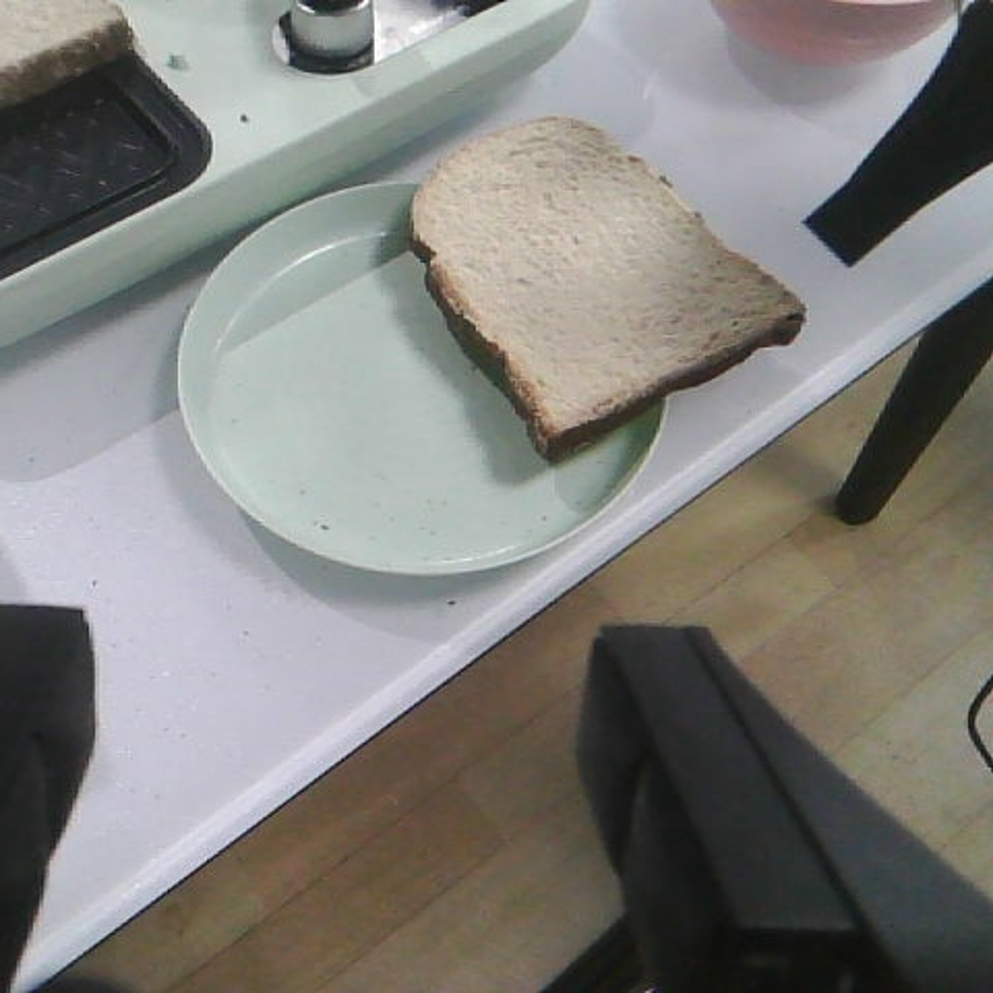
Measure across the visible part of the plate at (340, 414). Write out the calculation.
Physical size ≈ 17.2 cm
Edges: (226, 258), (552, 544)
Apparent size = √((552 − 226)² + (544 − 258)²) = 434 px
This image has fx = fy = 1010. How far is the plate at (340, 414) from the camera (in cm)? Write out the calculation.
Depth = focal length × physical size / apparent size = 1010 × 17.2 / 434 = 40.0 cm
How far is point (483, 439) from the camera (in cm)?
38.4
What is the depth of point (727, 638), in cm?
116.8
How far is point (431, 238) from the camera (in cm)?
39.8
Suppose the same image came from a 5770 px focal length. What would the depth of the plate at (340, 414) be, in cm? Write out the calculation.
Depth = focal length × physical size / apparent size = 5770 × 17.2 / 434 = 228.7 cm
